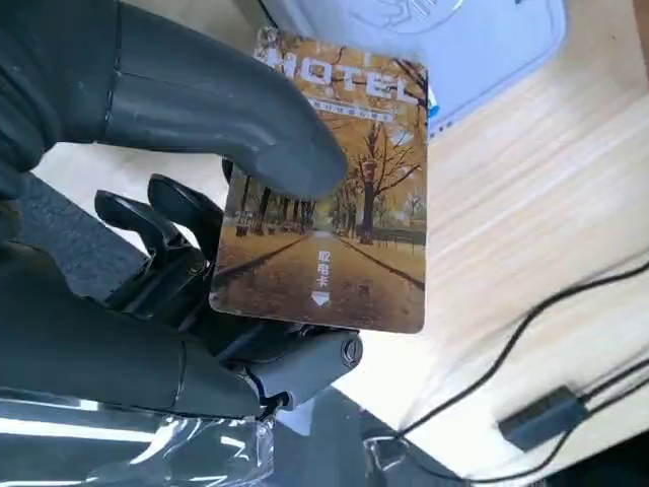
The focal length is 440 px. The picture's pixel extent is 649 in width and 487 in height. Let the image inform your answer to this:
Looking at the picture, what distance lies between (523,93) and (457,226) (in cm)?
8.8

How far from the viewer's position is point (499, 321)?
1.191 ft

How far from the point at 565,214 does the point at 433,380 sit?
0.19 meters

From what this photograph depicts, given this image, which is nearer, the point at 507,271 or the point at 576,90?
the point at 576,90

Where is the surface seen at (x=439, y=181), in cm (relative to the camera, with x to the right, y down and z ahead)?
(6.6, -3.6, 25.3)

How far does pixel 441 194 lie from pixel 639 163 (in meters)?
0.14

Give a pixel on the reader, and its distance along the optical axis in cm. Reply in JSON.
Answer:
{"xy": [447, 42], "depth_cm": 17.3}

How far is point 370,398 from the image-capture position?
39.7 centimetres

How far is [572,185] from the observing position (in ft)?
0.92

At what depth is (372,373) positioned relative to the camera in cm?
37.4

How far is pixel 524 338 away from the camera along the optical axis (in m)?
0.39

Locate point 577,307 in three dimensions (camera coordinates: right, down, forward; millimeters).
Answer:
(219, 56, 377)

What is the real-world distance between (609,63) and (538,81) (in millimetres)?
40

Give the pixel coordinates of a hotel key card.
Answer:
(325, 198)

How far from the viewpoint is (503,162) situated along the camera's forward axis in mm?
255

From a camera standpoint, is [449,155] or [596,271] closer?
[449,155]

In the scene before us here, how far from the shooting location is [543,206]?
0.938ft

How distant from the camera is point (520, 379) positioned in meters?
0.44

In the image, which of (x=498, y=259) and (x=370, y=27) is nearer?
(x=370, y=27)
